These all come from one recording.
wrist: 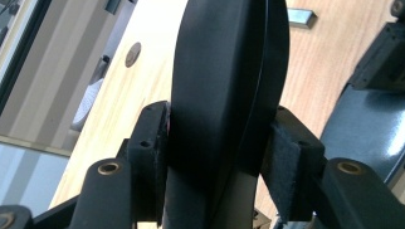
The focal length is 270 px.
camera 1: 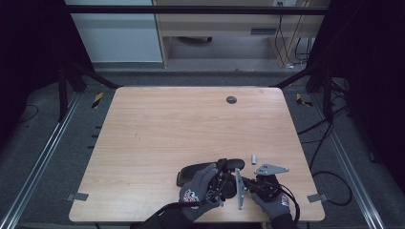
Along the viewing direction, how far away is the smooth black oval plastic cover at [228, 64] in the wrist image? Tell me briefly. Roughly 6.7 cm from the viewpoint.
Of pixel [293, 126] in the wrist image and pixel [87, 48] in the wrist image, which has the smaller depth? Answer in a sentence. It's pixel [293, 126] in the wrist image.
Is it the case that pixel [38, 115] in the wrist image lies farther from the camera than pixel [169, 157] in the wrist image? Yes.
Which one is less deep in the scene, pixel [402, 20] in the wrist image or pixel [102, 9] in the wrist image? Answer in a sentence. Pixel [402, 20] in the wrist image is closer.
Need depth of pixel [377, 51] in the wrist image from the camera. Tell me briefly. About 14.9 cm from the camera.
